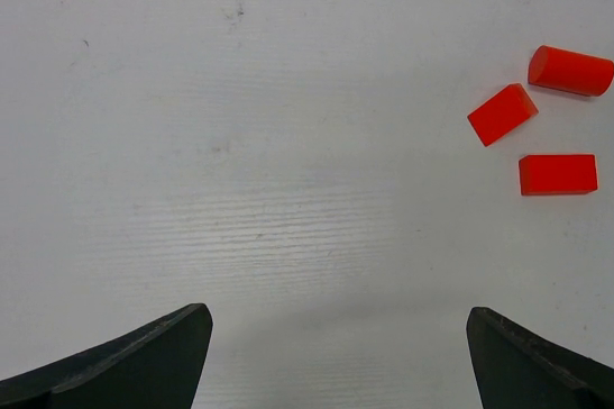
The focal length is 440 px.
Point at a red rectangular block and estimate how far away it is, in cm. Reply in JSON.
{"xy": [558, 173], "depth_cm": 29.2}
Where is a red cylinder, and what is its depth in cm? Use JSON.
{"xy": [571, 70], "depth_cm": 28.7}
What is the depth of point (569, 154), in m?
0.294
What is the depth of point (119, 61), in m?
0.268
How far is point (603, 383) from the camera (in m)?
0.081
